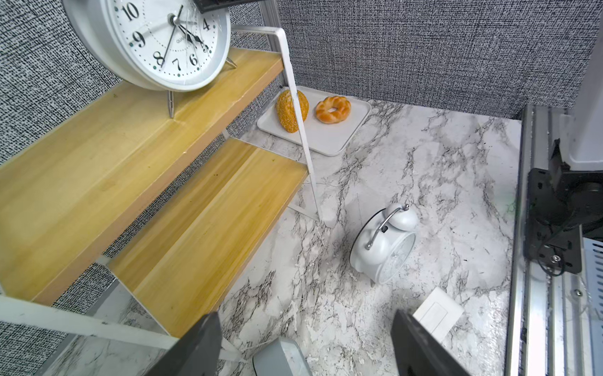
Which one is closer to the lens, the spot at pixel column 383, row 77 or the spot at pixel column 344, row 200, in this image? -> the spot at pixel column 344, row 200
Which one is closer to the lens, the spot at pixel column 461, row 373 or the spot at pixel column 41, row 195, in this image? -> the spot at pixel column 461, row 373
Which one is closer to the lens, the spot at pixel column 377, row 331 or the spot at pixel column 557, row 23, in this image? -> the spot at pixel column 377, row 331
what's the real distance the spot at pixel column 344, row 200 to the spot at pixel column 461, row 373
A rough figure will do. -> 0.47 meters
